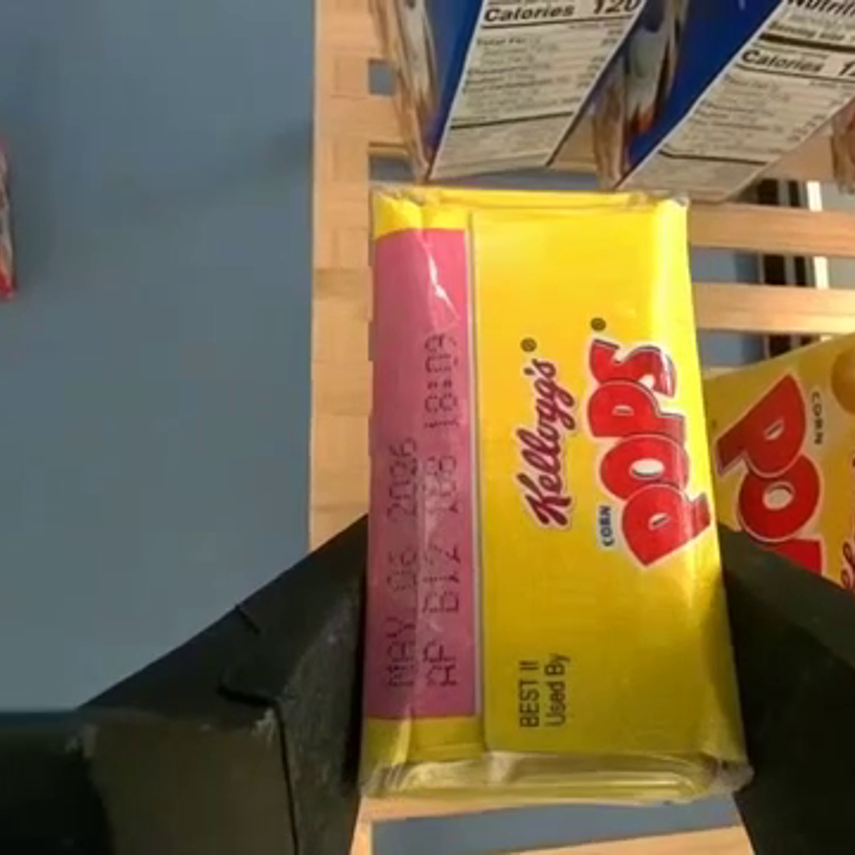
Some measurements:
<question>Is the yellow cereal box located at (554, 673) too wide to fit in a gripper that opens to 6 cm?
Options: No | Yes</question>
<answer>No</answer>
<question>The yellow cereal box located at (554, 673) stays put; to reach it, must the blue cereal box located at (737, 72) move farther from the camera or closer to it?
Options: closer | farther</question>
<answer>closer</answer>
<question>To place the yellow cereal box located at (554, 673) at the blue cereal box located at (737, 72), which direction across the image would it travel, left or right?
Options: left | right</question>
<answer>right</answer>
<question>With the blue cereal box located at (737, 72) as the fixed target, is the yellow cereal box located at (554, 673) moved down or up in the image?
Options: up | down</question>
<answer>up</answer>
